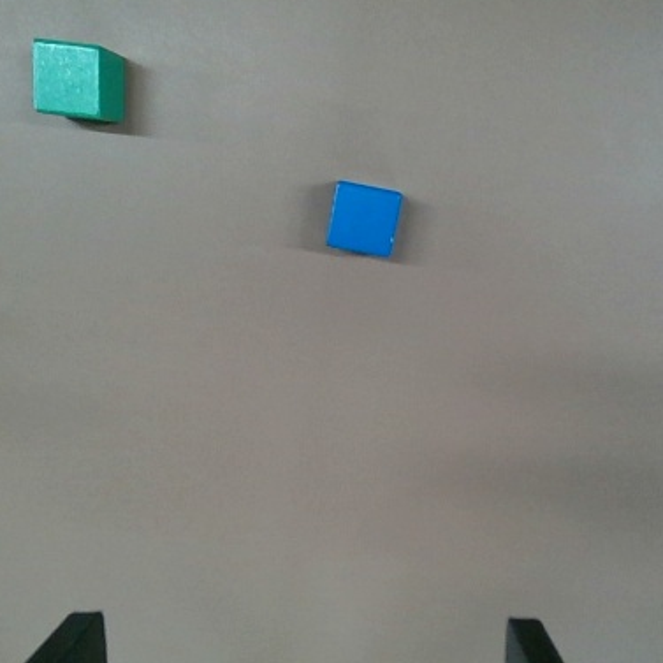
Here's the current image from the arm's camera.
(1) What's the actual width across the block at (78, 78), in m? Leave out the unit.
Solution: 0.062
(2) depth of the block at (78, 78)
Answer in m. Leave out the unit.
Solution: 0.487
